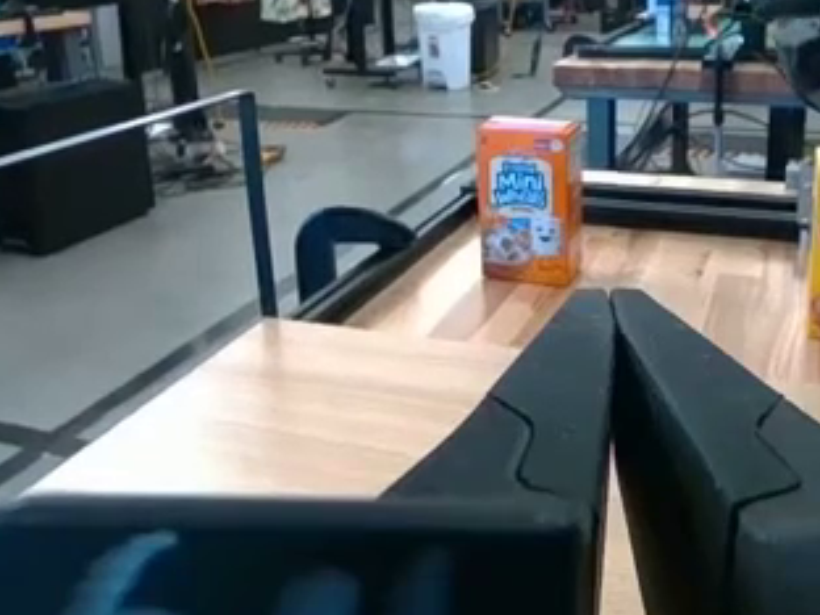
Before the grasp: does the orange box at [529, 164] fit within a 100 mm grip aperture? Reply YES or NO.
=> YES.
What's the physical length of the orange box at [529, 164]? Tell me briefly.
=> 128 mm.
